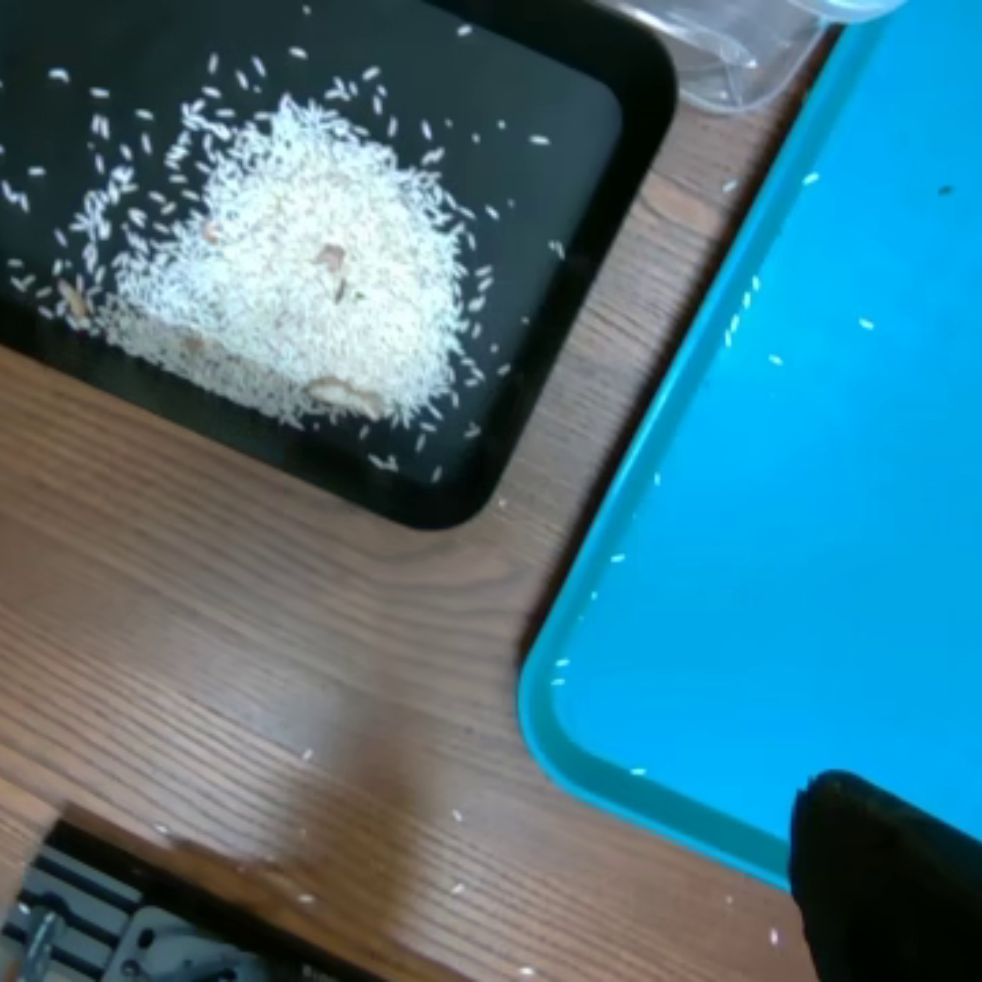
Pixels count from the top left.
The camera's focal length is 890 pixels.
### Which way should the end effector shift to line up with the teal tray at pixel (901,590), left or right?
right

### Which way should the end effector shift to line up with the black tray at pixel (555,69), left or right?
right

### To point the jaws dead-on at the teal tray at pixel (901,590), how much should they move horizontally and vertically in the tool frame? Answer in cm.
right 21.0, down 11.7

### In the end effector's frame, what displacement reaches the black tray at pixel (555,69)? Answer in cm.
right 6.6, up 7.0, forward 28.8

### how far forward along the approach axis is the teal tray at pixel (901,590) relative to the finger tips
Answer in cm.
22.8

